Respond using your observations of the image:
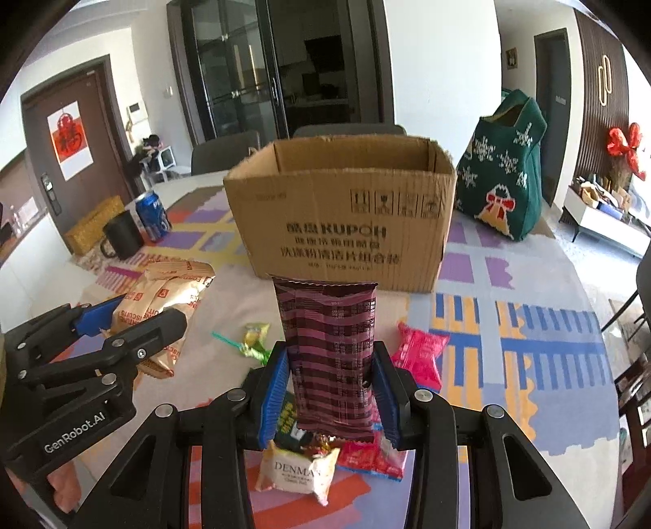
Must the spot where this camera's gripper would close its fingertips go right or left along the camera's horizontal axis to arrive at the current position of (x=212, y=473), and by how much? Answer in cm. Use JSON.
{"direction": "left", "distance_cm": 2.9}

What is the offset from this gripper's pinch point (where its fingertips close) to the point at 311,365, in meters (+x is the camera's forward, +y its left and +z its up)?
(-0.023, 0.009, -0.001)

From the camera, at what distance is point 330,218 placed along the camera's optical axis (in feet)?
0.78

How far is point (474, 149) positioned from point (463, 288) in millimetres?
222

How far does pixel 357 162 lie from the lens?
325 millimetres

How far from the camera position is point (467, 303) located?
267mm

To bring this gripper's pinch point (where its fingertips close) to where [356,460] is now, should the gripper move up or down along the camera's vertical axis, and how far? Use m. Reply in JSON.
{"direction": "down", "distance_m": 0.103}

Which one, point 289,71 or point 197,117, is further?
point 289,71

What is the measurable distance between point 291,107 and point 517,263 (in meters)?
3.68

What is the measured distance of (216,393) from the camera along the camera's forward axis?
0.22 metres

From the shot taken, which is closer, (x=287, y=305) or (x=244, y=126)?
(x=287, y=305)

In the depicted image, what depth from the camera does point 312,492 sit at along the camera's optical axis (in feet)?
0.44

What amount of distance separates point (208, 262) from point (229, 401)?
36.5cm

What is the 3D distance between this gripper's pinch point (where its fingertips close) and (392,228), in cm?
14.5

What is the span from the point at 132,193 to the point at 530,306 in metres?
2.74

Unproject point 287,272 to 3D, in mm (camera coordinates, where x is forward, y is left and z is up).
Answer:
(312, 53, 10)

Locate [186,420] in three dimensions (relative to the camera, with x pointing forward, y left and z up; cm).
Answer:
(6.3, 4.7, -4.6)

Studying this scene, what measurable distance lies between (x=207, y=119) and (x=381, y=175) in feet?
6.73

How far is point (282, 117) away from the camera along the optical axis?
1.40 meters

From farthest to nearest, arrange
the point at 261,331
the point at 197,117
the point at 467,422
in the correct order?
the point at 197,117
the point at 261,331
the point at 467,422

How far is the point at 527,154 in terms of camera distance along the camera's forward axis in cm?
25.7

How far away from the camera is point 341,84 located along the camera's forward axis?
8.316 ft

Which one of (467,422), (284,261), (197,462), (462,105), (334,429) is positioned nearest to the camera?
(467,422)

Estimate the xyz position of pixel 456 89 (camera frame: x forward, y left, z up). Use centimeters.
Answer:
(89.1, -65.9, 99.1)

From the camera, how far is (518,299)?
257 mm

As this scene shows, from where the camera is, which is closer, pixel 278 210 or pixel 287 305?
pixel 287 305

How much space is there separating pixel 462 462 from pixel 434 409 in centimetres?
15.7
